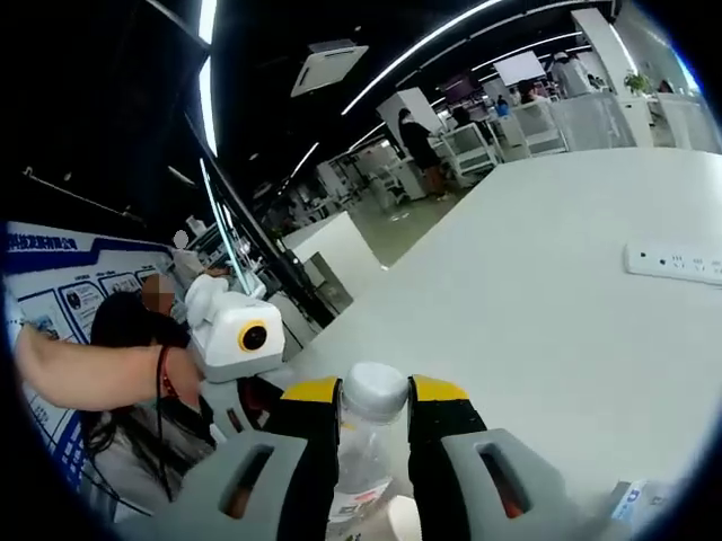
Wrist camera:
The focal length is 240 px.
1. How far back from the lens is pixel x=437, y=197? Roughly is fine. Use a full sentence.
Looking through the camera, pixel x=437, y=197 is about 346 cm away.
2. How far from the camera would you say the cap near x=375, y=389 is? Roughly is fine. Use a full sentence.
In this image, the depth of the cap near x=375, y=389 is roughly 10 cm.
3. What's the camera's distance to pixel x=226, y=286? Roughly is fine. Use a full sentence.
Seen from the camera, pixel x=226, y=286 lies at a depth of 18 cm.
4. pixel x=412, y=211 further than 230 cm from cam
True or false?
true
